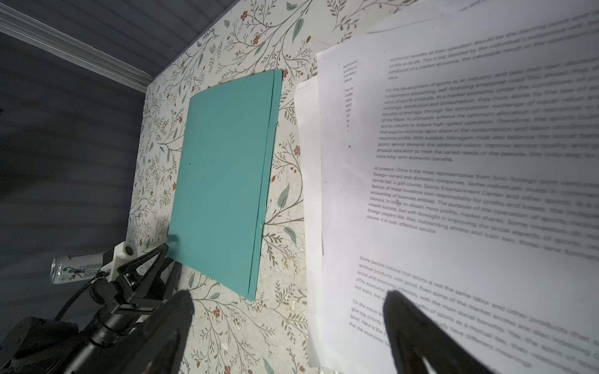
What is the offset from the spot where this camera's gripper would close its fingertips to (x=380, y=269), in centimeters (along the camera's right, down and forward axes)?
(8.4, 2.4, 9.5)

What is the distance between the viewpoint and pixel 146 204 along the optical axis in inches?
22.17

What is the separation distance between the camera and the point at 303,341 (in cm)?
22.8

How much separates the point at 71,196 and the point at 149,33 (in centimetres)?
47.0

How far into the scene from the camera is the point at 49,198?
552 millimetres

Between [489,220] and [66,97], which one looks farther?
[66,97]

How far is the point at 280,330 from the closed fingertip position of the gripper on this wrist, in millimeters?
191

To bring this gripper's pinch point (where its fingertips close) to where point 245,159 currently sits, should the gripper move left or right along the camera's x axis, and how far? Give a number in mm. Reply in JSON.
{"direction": "left", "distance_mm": 66}

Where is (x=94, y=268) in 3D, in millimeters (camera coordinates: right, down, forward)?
(-467, 196, 504)

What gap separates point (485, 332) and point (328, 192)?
153 mm

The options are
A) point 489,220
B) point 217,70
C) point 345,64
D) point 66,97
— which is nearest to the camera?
point 489,220

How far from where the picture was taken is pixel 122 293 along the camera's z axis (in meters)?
0.327

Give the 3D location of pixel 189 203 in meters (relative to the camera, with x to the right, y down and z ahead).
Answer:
(-0.198, 0.039, 0.419)

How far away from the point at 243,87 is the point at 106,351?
1.461 ft

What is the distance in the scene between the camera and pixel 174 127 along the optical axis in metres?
0.516

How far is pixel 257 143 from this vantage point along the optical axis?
0.316 meters

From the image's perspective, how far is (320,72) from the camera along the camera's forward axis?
0.257 m

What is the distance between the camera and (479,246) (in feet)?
0.495

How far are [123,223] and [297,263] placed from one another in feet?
2.246

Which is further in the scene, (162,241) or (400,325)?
(162,241)

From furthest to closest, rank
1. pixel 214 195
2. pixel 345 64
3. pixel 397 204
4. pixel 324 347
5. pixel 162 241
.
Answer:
pixel 162 241
pixel 214 195
pixel 345 64
pixel 324 347
pixel 397 204

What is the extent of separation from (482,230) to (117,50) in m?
0.883

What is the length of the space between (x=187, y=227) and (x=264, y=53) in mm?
325

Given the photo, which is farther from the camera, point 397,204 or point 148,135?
point 148,135

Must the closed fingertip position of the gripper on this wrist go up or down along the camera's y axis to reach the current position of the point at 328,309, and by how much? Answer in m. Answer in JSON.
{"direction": "down", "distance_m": 0.071}

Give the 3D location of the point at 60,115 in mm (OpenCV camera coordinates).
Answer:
(-627, -170, 575)

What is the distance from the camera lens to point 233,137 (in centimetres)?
35.7
